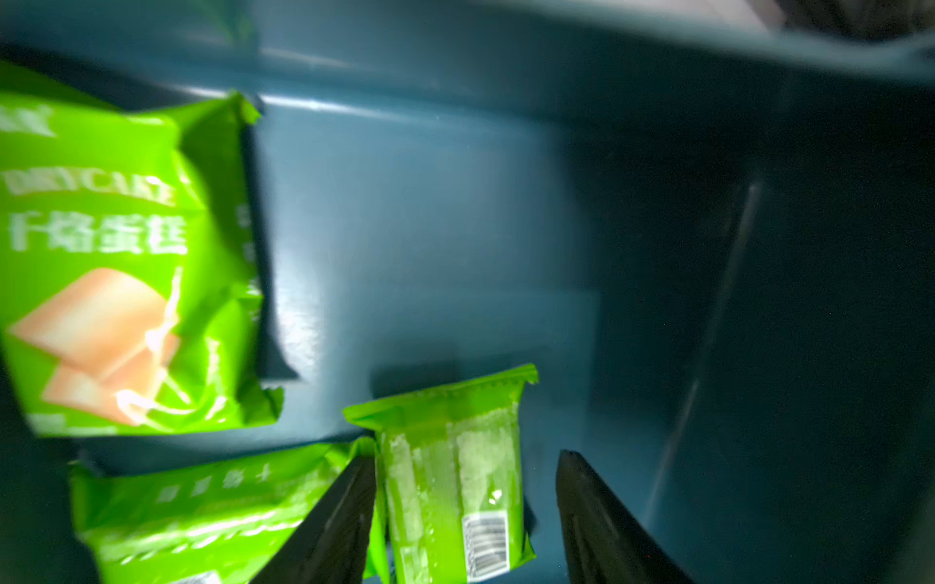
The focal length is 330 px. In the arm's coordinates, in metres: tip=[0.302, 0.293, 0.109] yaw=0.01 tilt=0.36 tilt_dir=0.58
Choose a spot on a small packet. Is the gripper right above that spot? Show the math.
Small packet: pixel (456, 481)
Going straight down, the gripper lands at: (461, 464)
Error right in the picture ≈ -0.002 m
Error up in the picture ≈ -0.005 m
Picture right, in the arm's axes = (cos(yaw), sin(yaw)) = (cos(0.01), sin(0.01)) = (1.000, 0.010)
Picture up, in the arm's axes = (-sin(yaw), cos(yaw)) = (-0.010, 1.000)
Move = error right · picture right + error up · picture up = -0.002 · (1.000, 0.010) + (-0.005) · (-0.010, 1.000) = (-0.002, -0.005) m
Goal = tip + move = (0.302, 0.293) + (-0.002, -0.005) = (0.300, 0.288) m
Length of the move = √((-0.002)² + (-0.005)²) = 0.005 m
Lined up (within 0.02 m)? 0.005 < 0.02, so yes
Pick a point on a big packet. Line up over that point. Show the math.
Big packet: pixel (117, 277)
Going straight down, the gripper lands at: (461, 464)
Error right in the picture ≈ -0.073 m
Error up in the picture ≈ 0.058 m
Picture right, in the arm's axes = (cos(yaw), sin(yaw)) = (cos(0.01), sin(0.01)) = (1.000, 0.010)
Picture up, in the arm's axes = (-sin(yaw), cos(yaw)) = (-0.010, 1.000)
Move = error right · picture right + error up · picture up = -0.073 · (1.000, 0.010) + 0.058 · (-0.010, 1.000) = (-0.074, 0.057) m
Goal = tip + move = (0.302, 0.293) + (-0.074, 0.057) = (0.228, 0.350) m
Length of the move = √((-0.074)² + 0.057²) = 0.093 m
Lined up before the move (within 0.02 m)? 0.093 ≥ 0.02, so no
